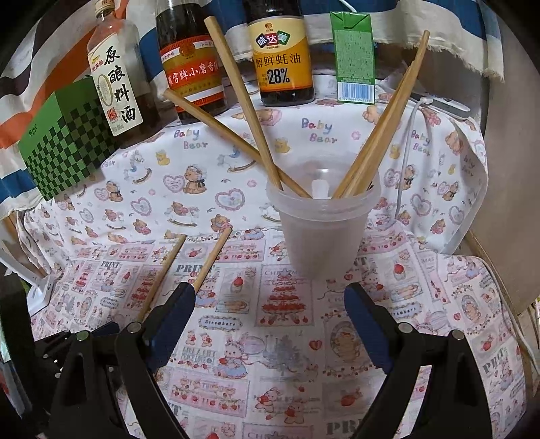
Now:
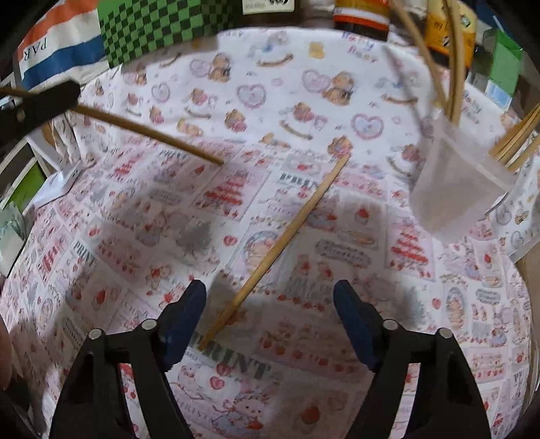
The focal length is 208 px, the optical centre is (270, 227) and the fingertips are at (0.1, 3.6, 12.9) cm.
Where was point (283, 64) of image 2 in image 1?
[148, 177]
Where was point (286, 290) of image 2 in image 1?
[182, 357]
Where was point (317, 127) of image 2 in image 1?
[194, 215]
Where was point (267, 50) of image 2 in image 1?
[134, 170]
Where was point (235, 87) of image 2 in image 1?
[129, 203]
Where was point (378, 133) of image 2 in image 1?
[242, 201]
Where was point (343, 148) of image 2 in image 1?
[222, 223]
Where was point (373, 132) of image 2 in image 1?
[237, 202]
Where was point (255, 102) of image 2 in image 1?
[146, 211]
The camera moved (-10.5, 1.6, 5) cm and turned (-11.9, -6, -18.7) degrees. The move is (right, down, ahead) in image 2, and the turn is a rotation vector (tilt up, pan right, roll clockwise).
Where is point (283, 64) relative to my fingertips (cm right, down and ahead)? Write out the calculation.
In image 1: (148, 177)
Lens distortion: too large to triangulate
Depth by eye ≈ 15.8 cm
Right of the camera ≈ 1.3 cm
Down from the camera ≈ -16.1 cm
Offset = (right, down, depth) - fingertips = (1.3, -16.1, 15.8) - (0.1, 3.6, 12.9) = (1.2, -19.7, 2.9) cm
Would the fingertips close on that exact spot? no
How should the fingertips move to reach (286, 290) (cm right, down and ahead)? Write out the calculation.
In image 1: (182, 357)
Lens distortion: too large to triangulate
Depth by eye ≈ 13.2 cm
Right of the camera ≈ 1.1 cm
Down from the camera ≈ 4.2 cm
Offset = (right, down, depth) - fingertips = (1.1, 4.2, 13.2) - (0.1, 3.6, 12.9) = (1.0, 0.6, 0.3) cm
Would the fingertips close on that exact spot? yes
